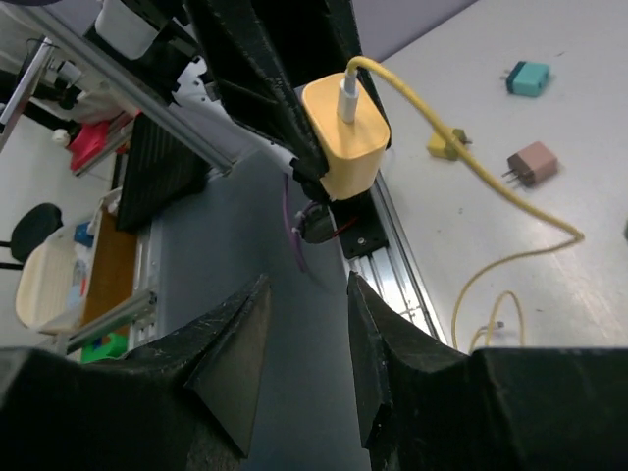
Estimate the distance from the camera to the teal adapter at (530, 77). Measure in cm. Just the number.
53.9
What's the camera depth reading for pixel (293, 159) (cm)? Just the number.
51.3
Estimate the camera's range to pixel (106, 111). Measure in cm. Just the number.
120.5
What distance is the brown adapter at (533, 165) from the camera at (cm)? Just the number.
48.0
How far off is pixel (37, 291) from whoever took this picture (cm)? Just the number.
119.8
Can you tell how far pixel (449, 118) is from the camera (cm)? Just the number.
61.4
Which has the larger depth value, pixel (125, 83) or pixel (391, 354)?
pixel (125, 83)
